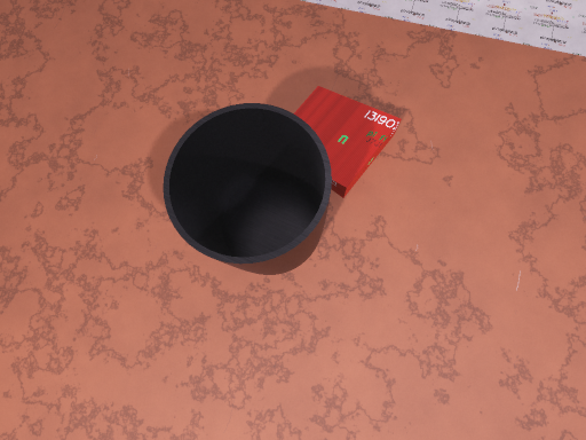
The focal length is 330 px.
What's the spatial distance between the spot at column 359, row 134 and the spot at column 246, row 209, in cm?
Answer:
12.2 cm.
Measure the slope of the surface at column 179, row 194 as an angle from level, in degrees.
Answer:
90°.
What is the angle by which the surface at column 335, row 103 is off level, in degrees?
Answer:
18°.
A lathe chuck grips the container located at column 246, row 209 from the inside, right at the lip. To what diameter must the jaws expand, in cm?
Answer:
9.3 cm.
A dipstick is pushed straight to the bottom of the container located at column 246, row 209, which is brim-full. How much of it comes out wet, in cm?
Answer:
11.0 cm.
